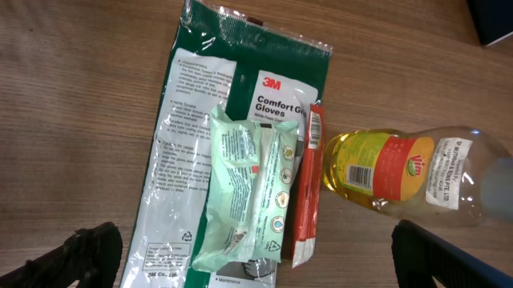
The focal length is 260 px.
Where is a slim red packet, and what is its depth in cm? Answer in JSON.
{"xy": [305, 223], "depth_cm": 22.9}
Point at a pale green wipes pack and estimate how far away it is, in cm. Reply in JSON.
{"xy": [253, 145], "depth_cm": 19.4}
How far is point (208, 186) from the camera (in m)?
0.22
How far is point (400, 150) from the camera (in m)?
0.17
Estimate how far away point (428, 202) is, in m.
0.15
